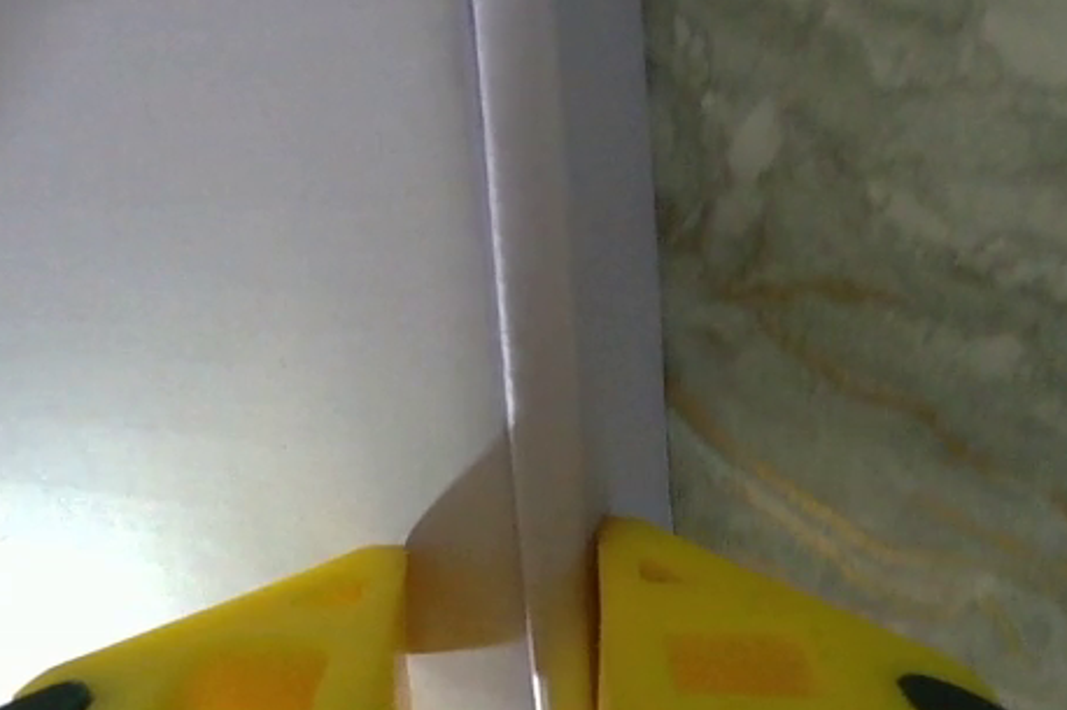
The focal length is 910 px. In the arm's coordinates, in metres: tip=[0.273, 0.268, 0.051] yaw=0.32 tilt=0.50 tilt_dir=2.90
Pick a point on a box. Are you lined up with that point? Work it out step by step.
Box: pixel (168, 278)
Spot straight below the gripper: (491, 582)
Gap right in the image ≈ -0.034 m
Gap up in the image ≈ 0.030 m
Image right, in the arm's axes = (cos(yaw), sin(yaw)) = (cos(0.32), sin(0.32)) = (0.949, 0.315)
Image up, in the arm's axes = (-sin(yaw), cos(yaw)) = (-0.315, 0.949)
Move = gap right * image right + gap up * image up = -0.034 * (0.949, 0.315) + 0.030 * (-0.315, 0.949) = (-0.042, 0.018) m
Target = tip + move = (0.273, 0.268) + (-0.042, 0.018) = (0.231, 0.286) m
Distance to move = sqrt((-0.042)^2 + 0.018^2) = 0.046 m
Lined up (within 0.02 m)? 0.046 >= 0.02, so no
